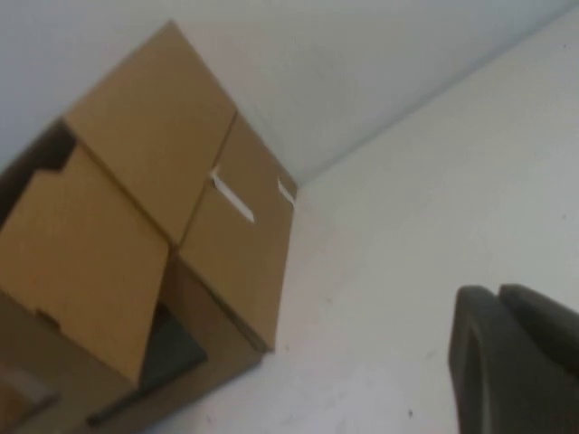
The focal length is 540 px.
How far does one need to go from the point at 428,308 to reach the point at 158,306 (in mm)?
242

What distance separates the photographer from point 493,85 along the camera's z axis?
65.4 cm

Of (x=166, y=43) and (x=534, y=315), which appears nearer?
(x=534, y=315)

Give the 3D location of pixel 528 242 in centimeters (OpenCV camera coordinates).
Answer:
(18.5, 1.5, 41.3)

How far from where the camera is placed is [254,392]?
510 millimetres

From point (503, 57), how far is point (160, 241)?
49.9 cm

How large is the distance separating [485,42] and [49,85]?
58.0 centimetres

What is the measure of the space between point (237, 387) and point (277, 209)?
0.842ft

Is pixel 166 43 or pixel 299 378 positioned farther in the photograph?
pixel 166 43

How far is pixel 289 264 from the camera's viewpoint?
65.7 cm

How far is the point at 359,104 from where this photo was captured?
0.759 metres

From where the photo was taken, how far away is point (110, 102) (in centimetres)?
50.0

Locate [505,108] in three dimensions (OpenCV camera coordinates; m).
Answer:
(0.239, -0.123, 0.592)

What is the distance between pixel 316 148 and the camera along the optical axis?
798mm

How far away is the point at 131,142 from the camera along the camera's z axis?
49.6cm

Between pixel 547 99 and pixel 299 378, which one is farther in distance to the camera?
pixel 547 99

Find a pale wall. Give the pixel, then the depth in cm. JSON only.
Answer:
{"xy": [317, 63], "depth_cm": 72.9}

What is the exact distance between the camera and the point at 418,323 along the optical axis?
0.428m
